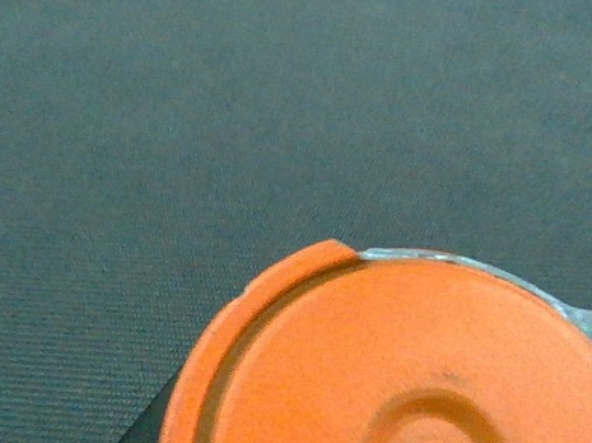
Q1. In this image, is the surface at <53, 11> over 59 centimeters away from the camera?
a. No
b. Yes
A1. a. No

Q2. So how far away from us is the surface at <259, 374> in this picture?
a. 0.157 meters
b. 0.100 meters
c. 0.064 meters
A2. c. 0.064 meters

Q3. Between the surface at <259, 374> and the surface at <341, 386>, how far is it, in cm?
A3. 0.9 centimeters.

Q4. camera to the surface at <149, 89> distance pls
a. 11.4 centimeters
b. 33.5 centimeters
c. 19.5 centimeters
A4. b. 33.5 centimeters

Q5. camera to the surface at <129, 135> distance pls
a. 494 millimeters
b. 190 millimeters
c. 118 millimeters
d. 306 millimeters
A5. d. 306 millimeters

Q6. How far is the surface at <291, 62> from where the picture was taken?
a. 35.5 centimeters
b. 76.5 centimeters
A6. a. 35.5 centimeters

